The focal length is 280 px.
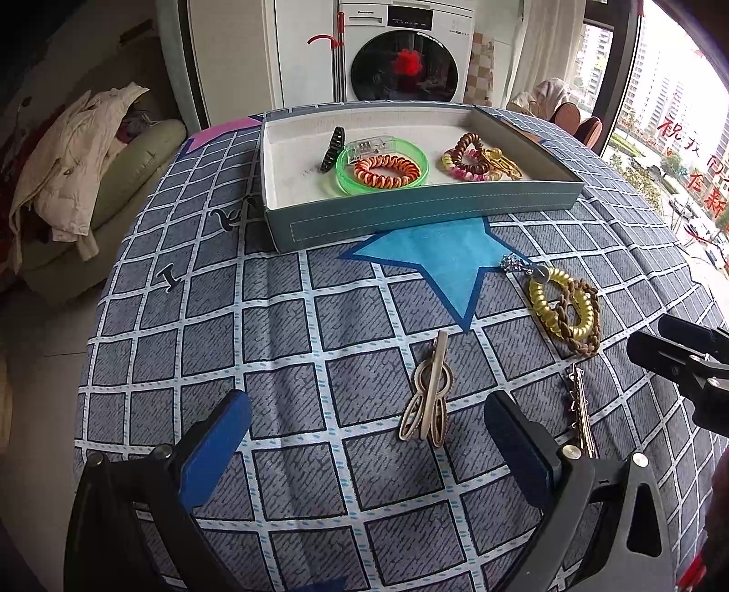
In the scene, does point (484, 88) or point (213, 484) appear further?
point (484, 88)

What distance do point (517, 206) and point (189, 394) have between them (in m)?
0.27

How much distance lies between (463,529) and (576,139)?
0.70 metres

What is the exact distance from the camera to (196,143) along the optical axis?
32.0 cm

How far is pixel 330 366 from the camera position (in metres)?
0.14

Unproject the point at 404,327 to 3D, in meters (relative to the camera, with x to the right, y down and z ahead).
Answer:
(0.020, 0.008, 0.148)

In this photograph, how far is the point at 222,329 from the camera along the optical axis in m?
0.15

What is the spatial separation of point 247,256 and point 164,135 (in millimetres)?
916

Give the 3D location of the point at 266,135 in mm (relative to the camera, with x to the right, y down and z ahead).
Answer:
(-112, -195, 252)

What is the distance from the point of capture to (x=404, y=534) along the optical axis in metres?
0.09

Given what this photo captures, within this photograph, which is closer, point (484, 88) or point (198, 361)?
point (198, 361)

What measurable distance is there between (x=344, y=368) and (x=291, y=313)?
0.142 feet

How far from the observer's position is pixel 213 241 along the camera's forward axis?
188 mm

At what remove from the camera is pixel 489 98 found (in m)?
1.05

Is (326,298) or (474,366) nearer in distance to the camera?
(474,366)

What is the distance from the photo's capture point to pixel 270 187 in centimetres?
20.2

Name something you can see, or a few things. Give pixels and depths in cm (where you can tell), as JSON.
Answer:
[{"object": "green bangle", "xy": [383, 169]}, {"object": "slim gold barrette", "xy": [581, 410], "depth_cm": 11.3}, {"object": "tray", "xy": [410, 214], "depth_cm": 18.0}, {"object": "beige hair clip", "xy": [428, 396], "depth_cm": 12.5}, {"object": "brown braid", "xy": [565, 310], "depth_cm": 14.0}]

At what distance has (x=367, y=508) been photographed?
3.87 inches
